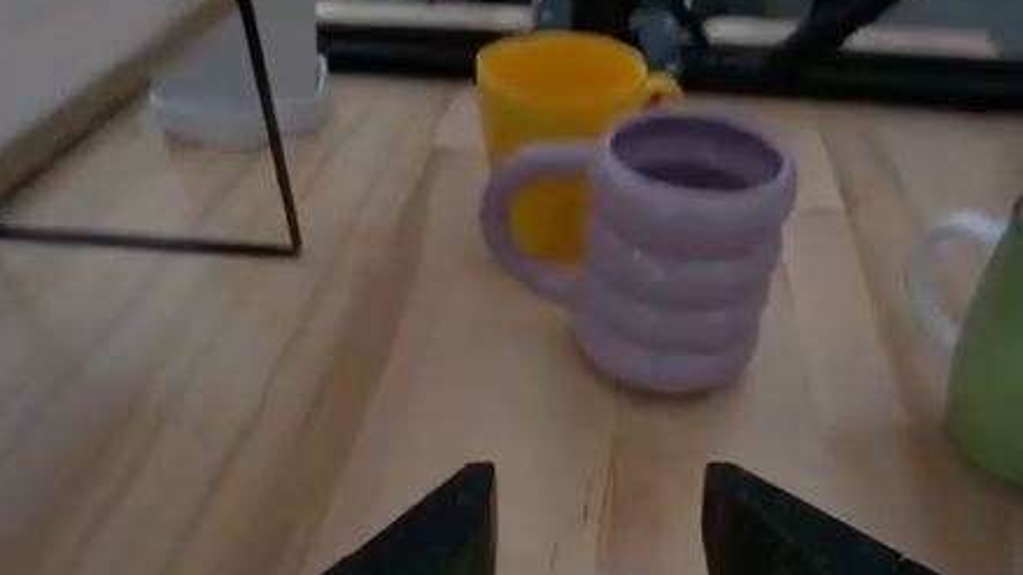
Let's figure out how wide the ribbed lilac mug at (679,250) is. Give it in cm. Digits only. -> 13
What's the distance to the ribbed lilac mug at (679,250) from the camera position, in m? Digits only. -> 0.29
